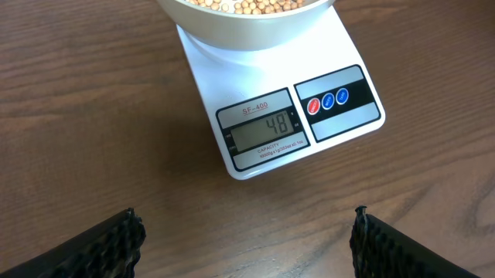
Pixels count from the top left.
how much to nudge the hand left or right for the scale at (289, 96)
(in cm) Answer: Right 3.6cm
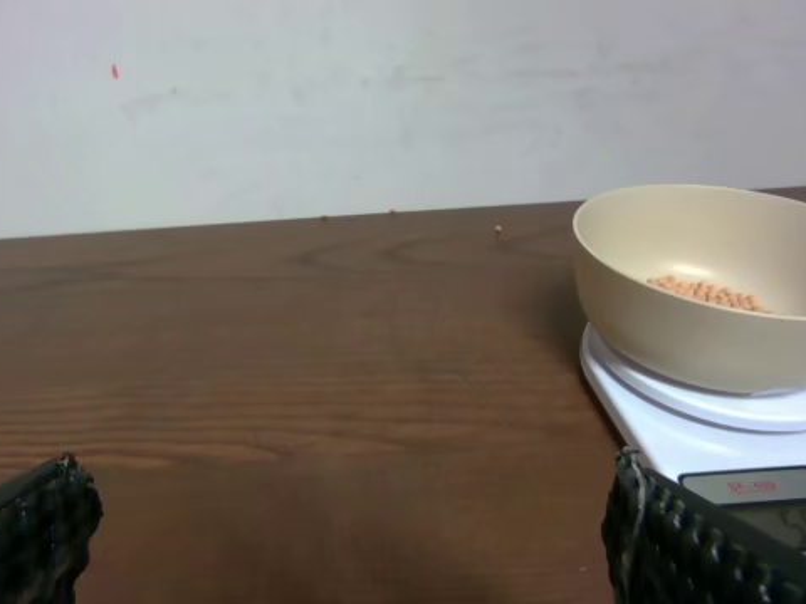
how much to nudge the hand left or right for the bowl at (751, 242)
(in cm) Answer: Right 26.3cm
